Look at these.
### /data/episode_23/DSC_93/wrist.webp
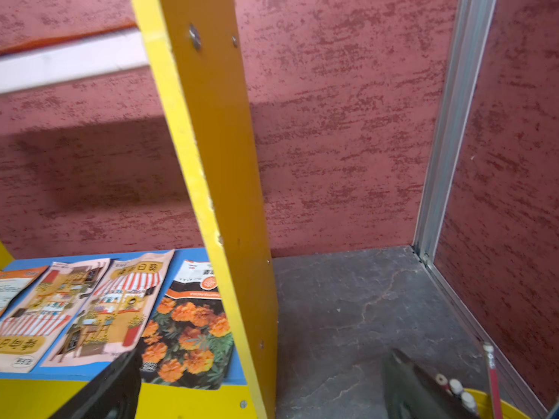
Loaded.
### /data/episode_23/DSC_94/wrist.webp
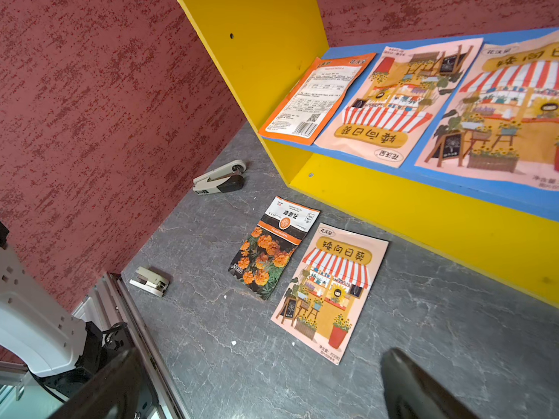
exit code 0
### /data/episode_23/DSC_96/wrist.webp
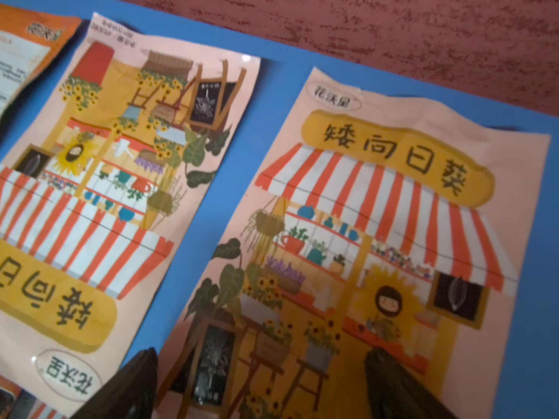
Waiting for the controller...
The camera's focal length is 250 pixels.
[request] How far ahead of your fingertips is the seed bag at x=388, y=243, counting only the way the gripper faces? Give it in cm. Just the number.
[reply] 3.0
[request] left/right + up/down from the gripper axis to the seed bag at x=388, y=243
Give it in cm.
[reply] 5.5 to the right, 3.2 up
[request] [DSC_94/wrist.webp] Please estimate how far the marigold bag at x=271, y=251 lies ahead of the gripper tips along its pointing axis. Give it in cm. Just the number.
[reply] 32.9
